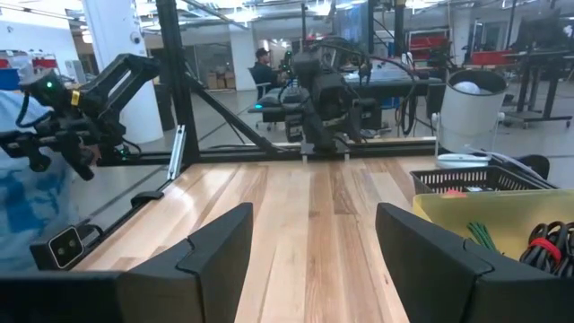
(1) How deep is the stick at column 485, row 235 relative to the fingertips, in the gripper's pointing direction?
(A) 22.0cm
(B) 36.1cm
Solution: A
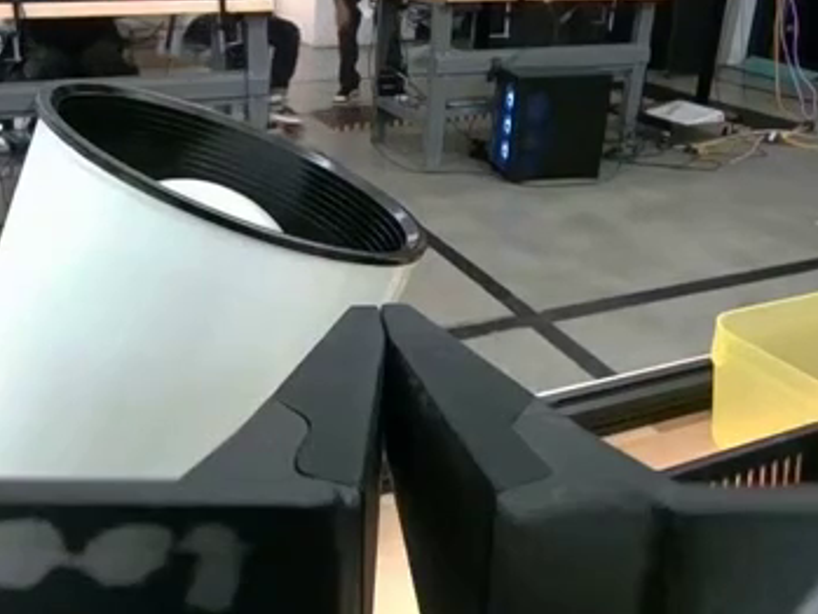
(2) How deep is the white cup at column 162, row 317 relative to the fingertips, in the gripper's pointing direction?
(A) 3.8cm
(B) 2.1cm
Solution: A
